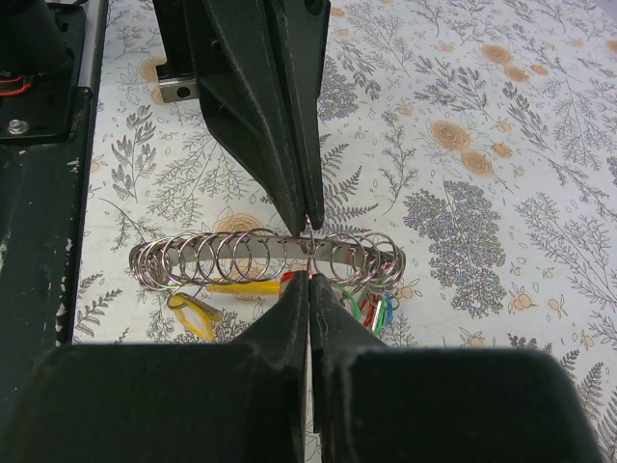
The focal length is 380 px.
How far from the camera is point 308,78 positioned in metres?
0.133

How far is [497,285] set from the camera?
0.295 m

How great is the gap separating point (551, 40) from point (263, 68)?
54.8 cm

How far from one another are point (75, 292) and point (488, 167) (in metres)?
0.364

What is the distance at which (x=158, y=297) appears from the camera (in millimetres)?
258

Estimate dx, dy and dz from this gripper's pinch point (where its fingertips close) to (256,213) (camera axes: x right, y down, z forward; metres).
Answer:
(-0.043, -0.036, 0.154)

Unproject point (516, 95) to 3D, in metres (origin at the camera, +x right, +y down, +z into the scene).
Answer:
(0.234, -0.160, 0.428)

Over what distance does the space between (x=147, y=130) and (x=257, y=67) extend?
0.247 metres

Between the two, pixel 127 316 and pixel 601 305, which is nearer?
pixel 127 316

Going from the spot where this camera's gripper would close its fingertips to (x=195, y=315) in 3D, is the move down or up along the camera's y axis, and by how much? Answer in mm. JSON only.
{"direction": "down", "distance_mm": 35}

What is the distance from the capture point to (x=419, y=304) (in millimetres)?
279

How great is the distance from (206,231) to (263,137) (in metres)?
0.170

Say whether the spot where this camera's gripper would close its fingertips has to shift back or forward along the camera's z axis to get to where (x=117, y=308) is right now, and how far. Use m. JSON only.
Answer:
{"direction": "forward", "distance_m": 0.102}

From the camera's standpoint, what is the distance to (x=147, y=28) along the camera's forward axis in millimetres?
412

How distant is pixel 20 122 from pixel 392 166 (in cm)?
31.8

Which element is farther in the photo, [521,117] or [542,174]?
[521,117]

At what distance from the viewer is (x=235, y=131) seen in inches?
6.78

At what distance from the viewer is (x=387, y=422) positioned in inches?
1.19

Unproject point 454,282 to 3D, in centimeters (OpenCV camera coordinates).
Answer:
(11.1, 3.6, 29.2)

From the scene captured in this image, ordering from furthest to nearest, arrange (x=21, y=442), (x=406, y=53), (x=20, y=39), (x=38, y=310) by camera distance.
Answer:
1. (x=406, y=53)
2. (x=20, y=39)
3. (x=38, y=310)
4. (x=21, y=442)

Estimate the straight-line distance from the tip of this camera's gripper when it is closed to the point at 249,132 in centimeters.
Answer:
6.8

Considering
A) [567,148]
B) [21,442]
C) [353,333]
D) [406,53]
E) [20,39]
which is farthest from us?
[406,53]

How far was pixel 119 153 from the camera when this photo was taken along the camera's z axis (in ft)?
1.043

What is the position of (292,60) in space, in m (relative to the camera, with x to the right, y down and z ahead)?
(-0.007, -0.061, 0.130)

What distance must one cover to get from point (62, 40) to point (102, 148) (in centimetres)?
11.8

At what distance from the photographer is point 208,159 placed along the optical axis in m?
0.326

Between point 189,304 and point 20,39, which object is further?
point 20,39
